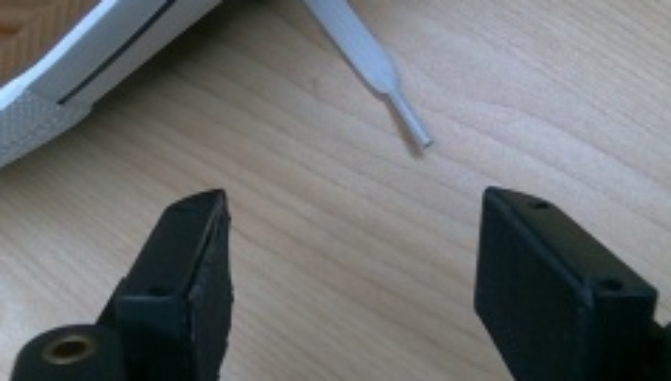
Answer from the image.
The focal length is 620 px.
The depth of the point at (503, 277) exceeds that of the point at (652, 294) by 2.4 cm.
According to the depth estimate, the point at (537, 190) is 17.5 cm from the camera.
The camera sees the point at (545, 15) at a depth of 18.6 cm.
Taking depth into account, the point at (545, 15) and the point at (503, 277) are 11.7 cm apart.
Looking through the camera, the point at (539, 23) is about 18.5 cm away.
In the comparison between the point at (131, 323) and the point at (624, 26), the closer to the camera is the point at (131, 323).
